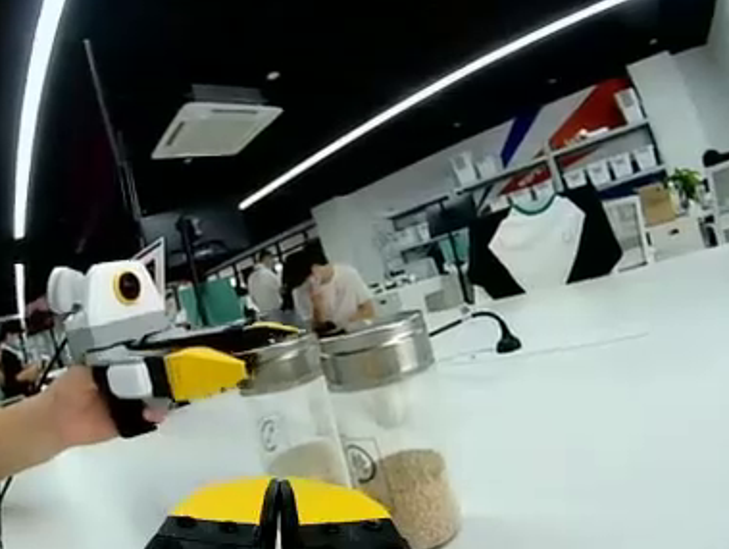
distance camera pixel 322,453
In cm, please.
21.0 centimeters

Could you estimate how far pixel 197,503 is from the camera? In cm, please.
8.0 centimeters

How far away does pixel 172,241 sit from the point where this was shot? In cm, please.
205.9 centimeters

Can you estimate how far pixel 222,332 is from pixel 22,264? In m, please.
5.438 meters

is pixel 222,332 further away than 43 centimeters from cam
nope

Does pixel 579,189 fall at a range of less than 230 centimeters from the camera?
yep

